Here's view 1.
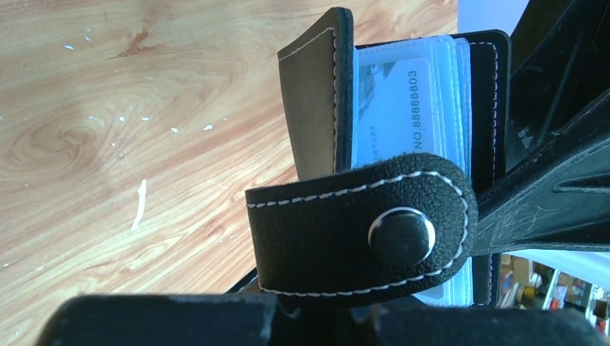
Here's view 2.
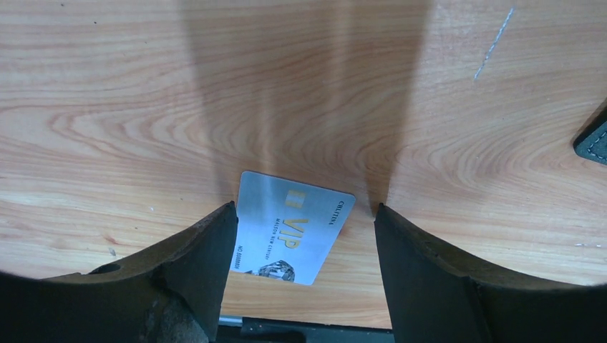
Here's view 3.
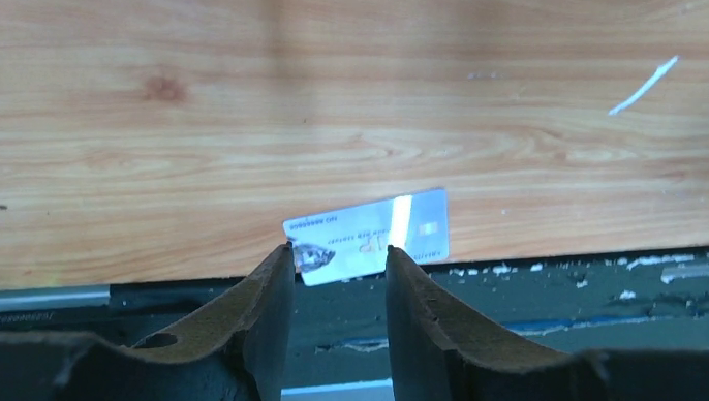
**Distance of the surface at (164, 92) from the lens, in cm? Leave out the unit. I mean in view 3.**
17.8

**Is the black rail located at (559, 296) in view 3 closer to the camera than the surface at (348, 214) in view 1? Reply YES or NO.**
NO

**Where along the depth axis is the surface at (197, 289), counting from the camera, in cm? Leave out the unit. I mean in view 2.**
9.3

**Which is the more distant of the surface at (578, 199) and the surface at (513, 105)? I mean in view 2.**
surface at (578, 199)

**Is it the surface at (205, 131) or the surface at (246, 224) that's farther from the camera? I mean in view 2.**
surface at (246, 224)

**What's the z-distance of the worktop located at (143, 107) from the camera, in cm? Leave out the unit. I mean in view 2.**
12.0

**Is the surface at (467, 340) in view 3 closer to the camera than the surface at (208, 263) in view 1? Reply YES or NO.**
YES

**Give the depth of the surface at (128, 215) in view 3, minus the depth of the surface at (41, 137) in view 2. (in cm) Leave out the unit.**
8.3

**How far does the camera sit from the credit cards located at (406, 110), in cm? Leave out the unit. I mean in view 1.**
10.0

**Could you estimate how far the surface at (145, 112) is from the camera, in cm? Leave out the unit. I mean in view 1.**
24.1

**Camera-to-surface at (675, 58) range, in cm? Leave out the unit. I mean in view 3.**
19.6

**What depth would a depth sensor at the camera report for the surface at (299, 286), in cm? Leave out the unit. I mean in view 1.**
7.4

